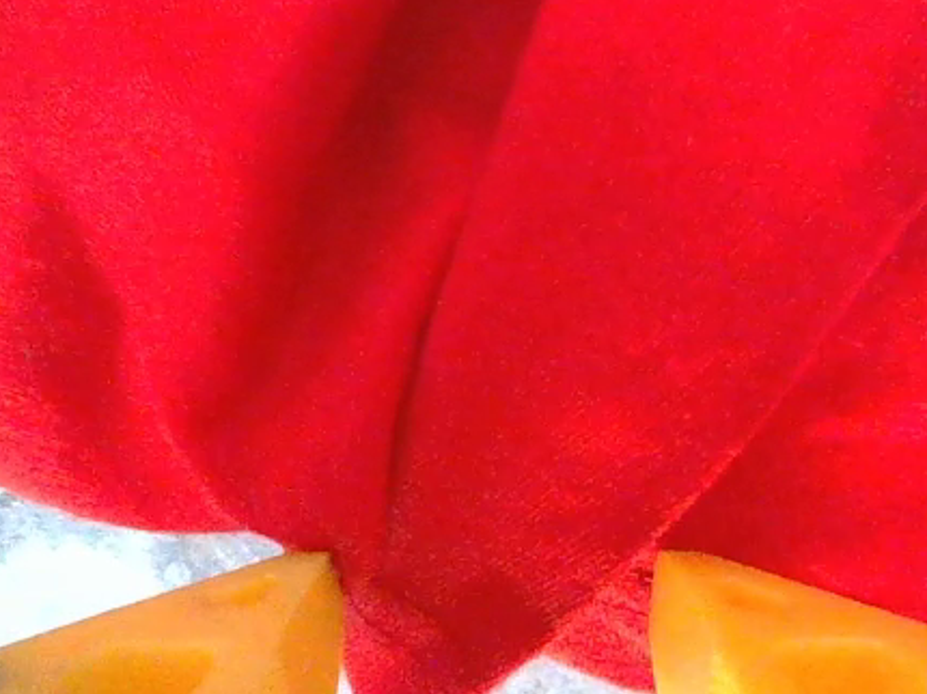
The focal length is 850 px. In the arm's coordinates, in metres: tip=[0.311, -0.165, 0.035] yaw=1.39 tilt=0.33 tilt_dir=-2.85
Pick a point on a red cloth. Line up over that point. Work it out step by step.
Red cloth: at (479, 182)
Where the gripper would land: (494, 599)
Offset right in the picture ≈ -0.001 m
Offset up in the picture ≈ 0.046 m
Picture right, in the arm's axes = (cos(yaw), sin(yaw)) = (cos(1.39), sin(1.39)) = (0.180, 0.984)
Picture up, in the arm's axes = (-sin(yaw), cos(yaw)) = (-0.984, 0.180)
Move = offset right × picture right + offset up × picture up = -0.001 × (0.180, 0.984) + 0.046 × (-0.984, 0.180) = (-0.045, 0.007) m
New position = tip + move = (0.311, -0.165) + (-0.045, 0.007) = (0.266, -0.158) m
Distance to move = √((-0.045)² + 0.007²) = 0.046 m
Lined up already (within 0.02 m)? 0.046 ≥ 0.02, so no
